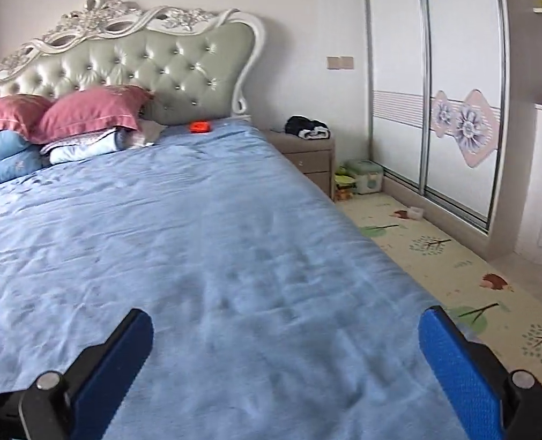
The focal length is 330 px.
> Which is nearer in depth, the point at (377, 180) or the point at (269, 398)? Answer in JSON.
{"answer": "point at (269, 398)"}
> Work out how far the point at (377, 180) is from the point at (225, 249). Answer in m. Answer in JSON.
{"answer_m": 1.84}
> Distance of the point at (100, 111) relative to the point at (411, 266)? Answer in m. Answer in JSON.
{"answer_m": 1.59}
> Estimate how far the point at (269, 398) lies from the point at (129, 361) in the physical scene. Answer in m. Answer in JSON.
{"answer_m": 0.19}
> How far does the camera sit from the point at (411, 266)? Answer in m. Answer in JSON.
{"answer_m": 1.30}
> Is the point at (225, 249) or the point at (129, 361) the nearer one? Answer in JSON.
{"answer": "point at (129, 361)"}
> Distance of the point at (428, 112) from the lens? Answer in m. Answer in JSON.
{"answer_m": 1.59}
